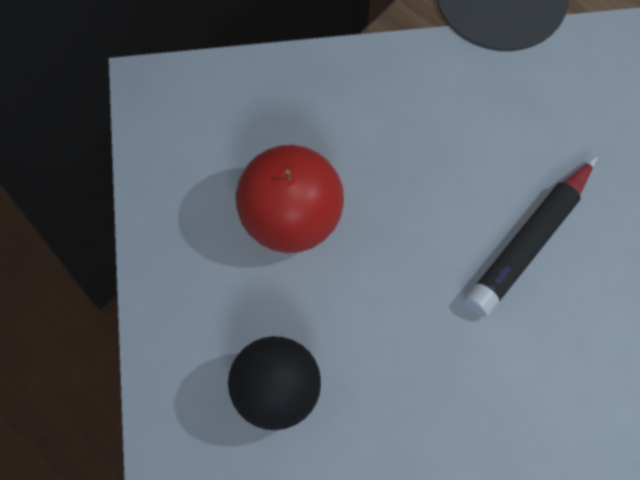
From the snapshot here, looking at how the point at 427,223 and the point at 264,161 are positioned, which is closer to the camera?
the point at 264,161

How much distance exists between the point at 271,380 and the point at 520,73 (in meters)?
0.297

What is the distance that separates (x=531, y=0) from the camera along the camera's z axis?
707mm

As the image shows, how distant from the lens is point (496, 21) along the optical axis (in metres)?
0.701

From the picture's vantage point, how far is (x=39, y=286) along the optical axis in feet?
5.038

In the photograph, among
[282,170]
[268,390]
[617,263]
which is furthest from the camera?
[617,263]

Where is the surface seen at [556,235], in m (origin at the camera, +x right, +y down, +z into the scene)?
(0.159, -0.003, 0.647)

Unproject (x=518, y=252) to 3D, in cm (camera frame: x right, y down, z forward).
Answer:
(12.9, 0.8, 62.2)

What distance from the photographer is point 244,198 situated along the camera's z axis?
60.0 centimetres

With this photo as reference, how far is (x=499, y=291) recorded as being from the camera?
0.615 m

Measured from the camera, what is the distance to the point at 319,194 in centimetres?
59.3

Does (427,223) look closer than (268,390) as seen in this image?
No

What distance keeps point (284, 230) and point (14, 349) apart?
40.55 inches

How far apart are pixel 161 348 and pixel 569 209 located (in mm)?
283

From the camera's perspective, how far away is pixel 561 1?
0.707 m

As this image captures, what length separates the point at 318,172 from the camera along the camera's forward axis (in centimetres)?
59.7

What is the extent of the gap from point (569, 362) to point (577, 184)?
11.9cm
